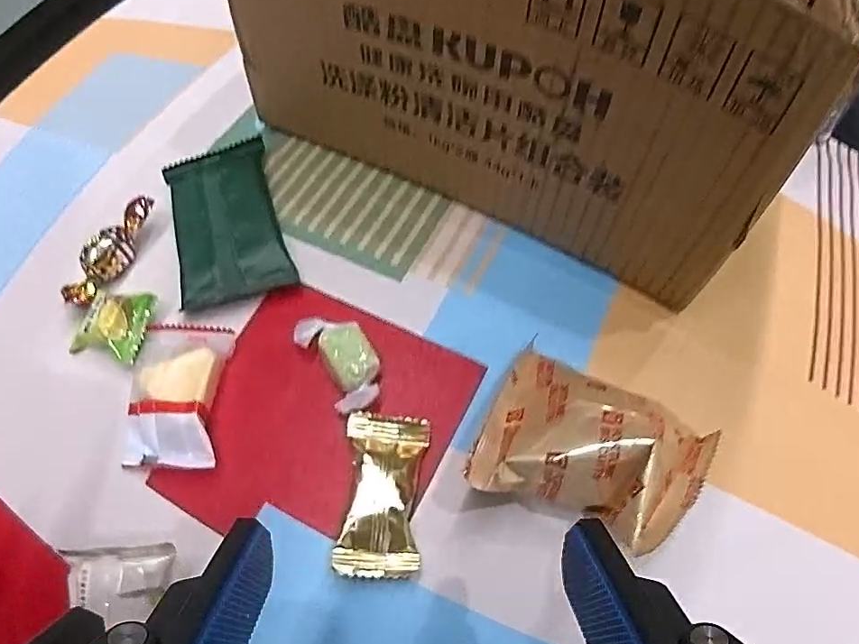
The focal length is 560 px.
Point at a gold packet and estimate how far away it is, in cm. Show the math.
Pixel: (376, 547)
Opposite edges: (374, 576), (387, 417)
Span in pixels = √((387 - 374)² + (576 - 417)²) = 160 px
Physical span ≈ 5.7 cm
Depth = focal length · physical span / span in pixels = 560 · 5.7 / 160 = 19.9 cm
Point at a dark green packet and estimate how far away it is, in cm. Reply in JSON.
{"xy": [226, 225], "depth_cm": 23.4}
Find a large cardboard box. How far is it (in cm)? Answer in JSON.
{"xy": [572, 34], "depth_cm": 13.9}
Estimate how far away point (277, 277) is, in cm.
22.7
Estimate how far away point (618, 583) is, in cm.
9.2
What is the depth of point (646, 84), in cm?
14.1
